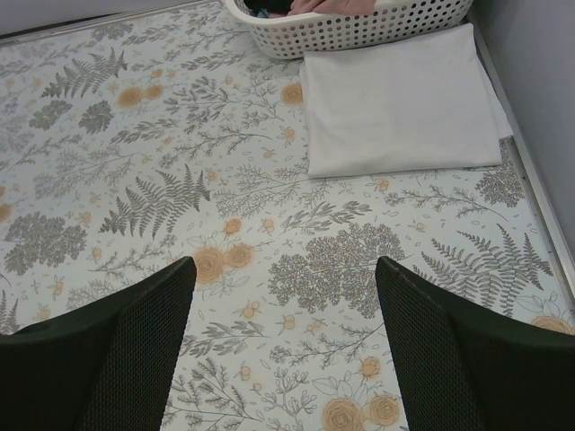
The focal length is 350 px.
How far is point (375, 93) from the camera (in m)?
0.444
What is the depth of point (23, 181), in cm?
51.9
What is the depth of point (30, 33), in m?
0.662
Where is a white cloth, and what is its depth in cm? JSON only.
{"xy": [408, 105], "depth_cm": 42.9}
